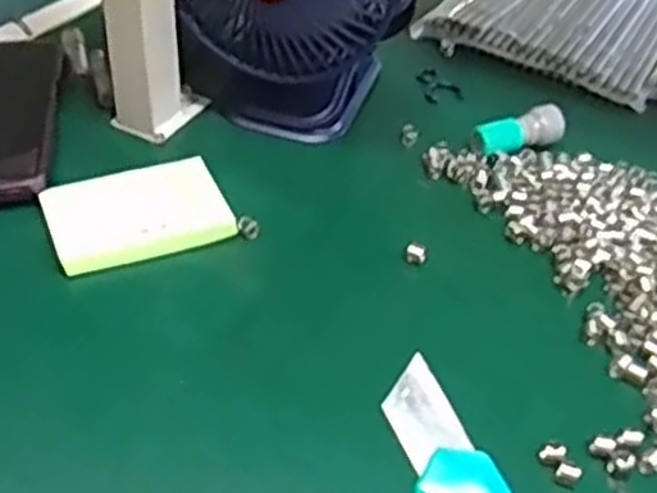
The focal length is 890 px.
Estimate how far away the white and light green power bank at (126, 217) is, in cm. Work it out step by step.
Edges: (49, 236), (224, 197)
Actual size ≈ 10.1 cm
Apparent size = √((224 - 49)² + (236 - 197)²) = 179 px
Depth = focal length × actual size / apparent size = 890 × 10.1 / 179 = 50.2 cm
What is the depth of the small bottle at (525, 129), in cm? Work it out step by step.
Edges: (480, 147), (565, 119)
Actual size ≈ 5.9 cm
Apparent size = √((565 - 480)² + (147 - 119)²) = 89 px
Depth = focal length × actual size / apparent size = 890 × 5.9 / 89 = 59.0 cm
